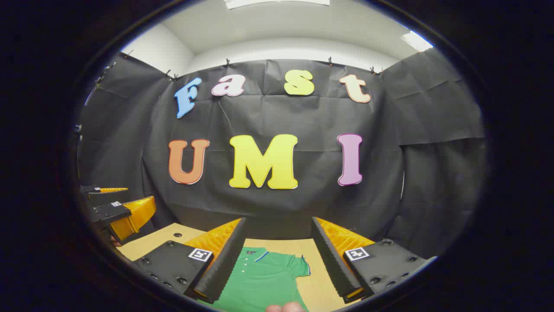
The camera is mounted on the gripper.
Give me the depth of point (280, 71). I need it in m. 0.809
Point (377, 202) or point (334, 67), farther from camera? point (334, 67)
Estimate how far from the lens point (233, 214) is. I need it in m. 0.667
For this image, determine the depth of point (367, 99). I need it in m. 0.744
